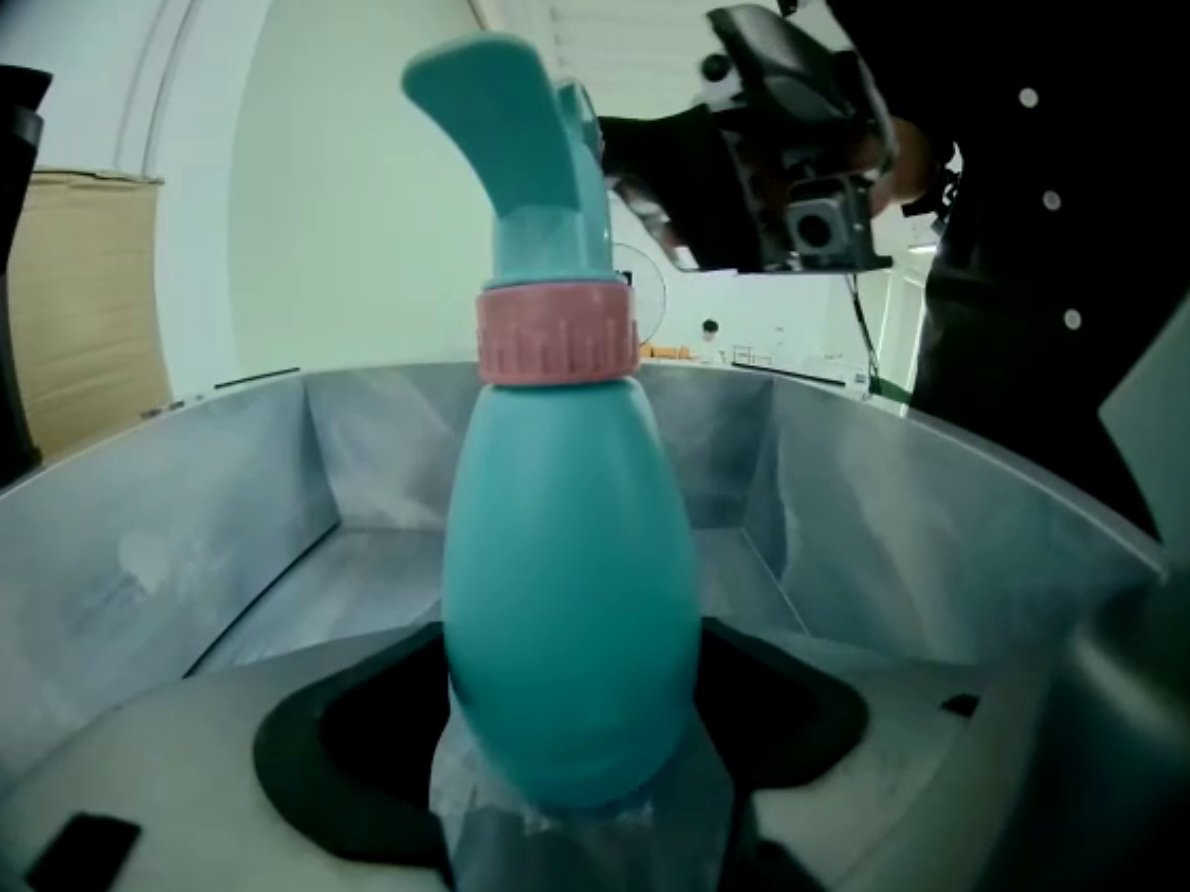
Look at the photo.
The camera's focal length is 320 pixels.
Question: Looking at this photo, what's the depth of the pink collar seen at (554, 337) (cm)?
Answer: approximately 5.3 cm

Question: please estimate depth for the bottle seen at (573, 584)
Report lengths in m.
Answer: approximately 0.056 m

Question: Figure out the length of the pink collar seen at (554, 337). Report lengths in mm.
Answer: approximately 30 mm

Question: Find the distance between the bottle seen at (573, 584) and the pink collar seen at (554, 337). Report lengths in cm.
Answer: approximately 4.4 cm

